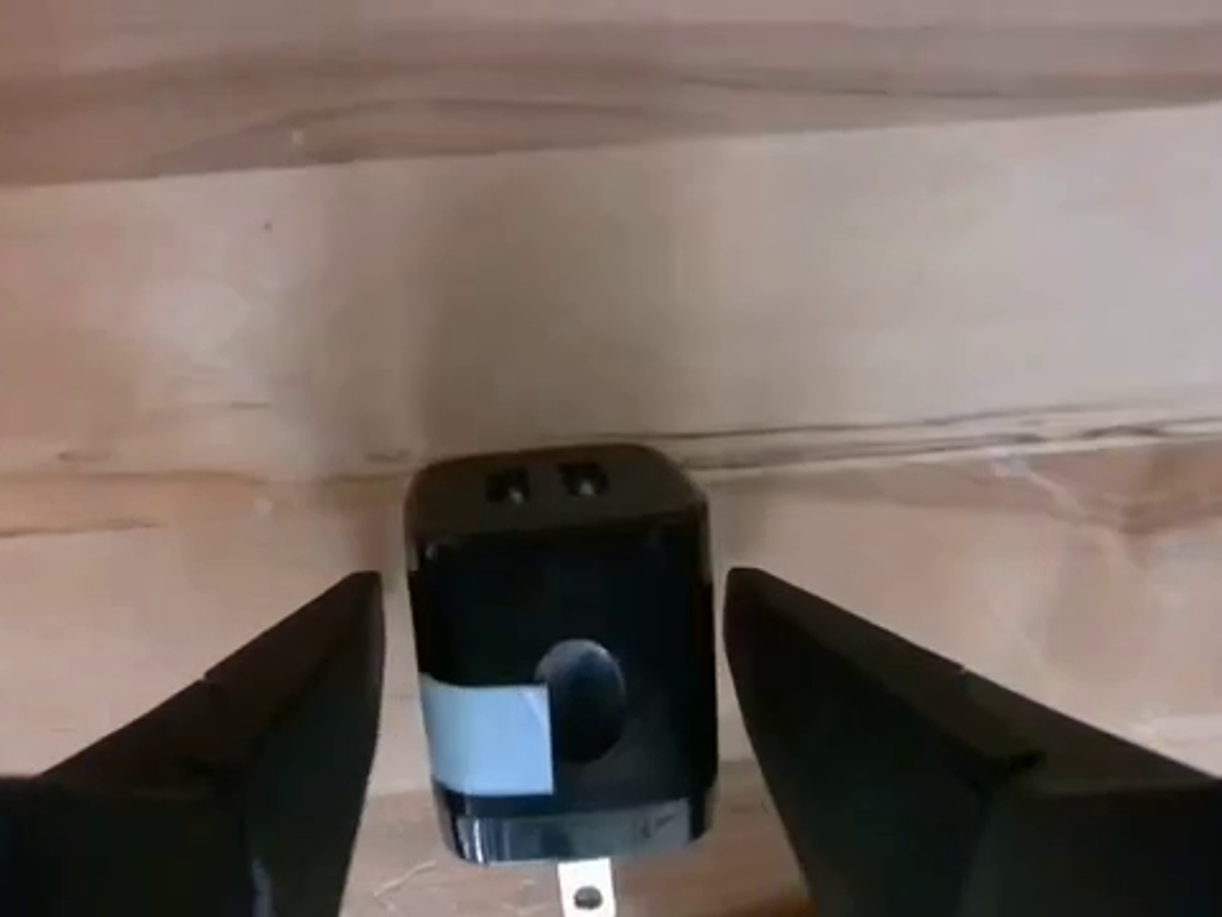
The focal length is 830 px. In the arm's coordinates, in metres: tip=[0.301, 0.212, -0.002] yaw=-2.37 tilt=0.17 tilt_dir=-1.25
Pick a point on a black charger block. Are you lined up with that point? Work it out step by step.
Black charger block: pixel (558, 648)
Where the gripper would land: (577, 602)
Offset right in the picture ≈ -0.006 m
Offset up in the picture ≈ 0.003 m
Picture right, in the arm's axes = (cos(yaw), sin(yaw)) = (cos(-2.37), sin(-2.37)) = (-0.717, -0.697)
Picture up, in the arm's axes = (-sin(yaw), cos(yaw)) = (0.697, -0.717)
Move = offset right × picture right + offset up × picture up = -0.006 × (-0.717, -0.697) + 0.003 × (0.697, -0.717) = (0.006, 0.002) m
Target = tip + move = (0.301, 0.212) + (0.006, 0.002) = (0.307, 0.214) m
Length of the move = √(0.006² + 0.002²) = 0.006 m
Lined up (within 0.02 m)? 0.006 < 0.02, so yes
